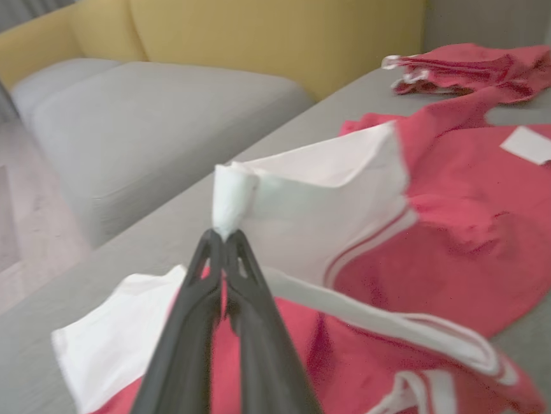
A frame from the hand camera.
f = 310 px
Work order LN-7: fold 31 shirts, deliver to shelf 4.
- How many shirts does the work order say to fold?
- The work order says to fold 31 shirts.
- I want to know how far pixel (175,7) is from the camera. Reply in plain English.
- 40.0 inches from the camera.
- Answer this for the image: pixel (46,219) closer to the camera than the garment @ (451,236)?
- nope
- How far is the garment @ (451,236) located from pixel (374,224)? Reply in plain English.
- I'd say 3.0 inches.
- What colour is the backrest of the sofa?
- The backrest of the sofa is yellow.
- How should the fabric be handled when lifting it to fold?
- Grip an edge and lift slowly.
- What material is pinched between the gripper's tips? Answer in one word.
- Fabric
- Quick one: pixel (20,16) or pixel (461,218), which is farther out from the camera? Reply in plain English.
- Pixel (20,16) is further.
